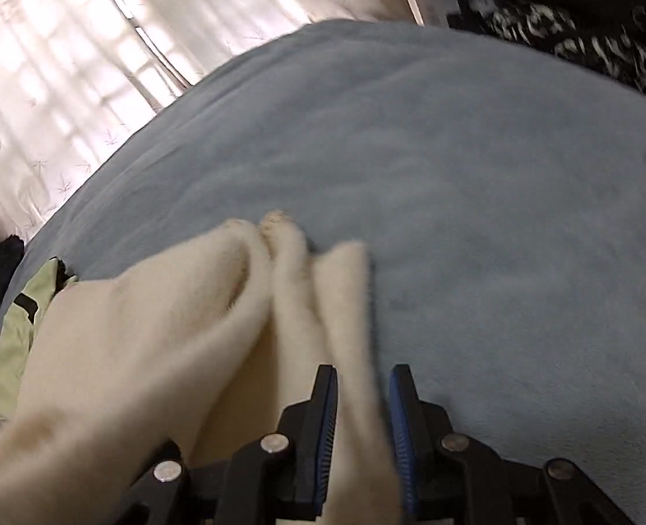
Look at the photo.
nearer the camera? the point at 629,432 or the blue bed at 534,232
Tell me briefly.
Answer: The point at 629,432.
How far into the scene is the cream fleece garment at 142,348, counting from the camera? (in millimeters) Tell me briefly.
Answer: 170 mm or so.
Say the depth of the point at 448,463. (in millimeters) Tell me briefly.
Answer: Close to 63 mm.
Find the depth of the point at 266,303. (in millimeters) Answer in a sentence.
Answer: It's 187 mm away.
Tell me if the point at 642,315 is beyond 300 mm from the camera. (Y/N)
Answer: N
Give the range difference of the point at 290,356 relative to the point at 541,453. (in millimeters) Tell me briefly.
Answer: 53 mm farther.
what's the real distance the cream fleece garment at 142,348 to the blue bed at 534,232
(in millimeters) Tell me briefly.
Answer: roughly 233 mm
